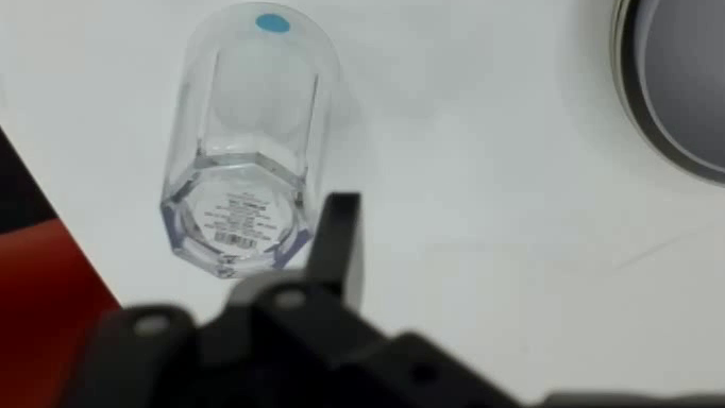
### which is nearer, the point at (508,187) or the point at (5,253)
point at (508,187)

### Please report the distance between the lens and the point at (330,219). Report lengths in inches. Just the number.
5.7

### Estimate how far from the lens the point at (178,60) is. Report lengths in inches. Just the number.
18.5

### Guess how far the point at (704,198) is from the lens. Report lengths in inches. Just the number.
21.6

### Looking at this photo, what's the depth of the point at (588,130)? Report lengths in inches. Just the number.
20.1

### how far is it the point at (508,187) to the point at (5,253)
Report lengths in inches. Just the number.
26.0

### Straight-line distance, the point at (330,219) to the point at (178,60)? Report lengths in inches. Just the number.
13.9

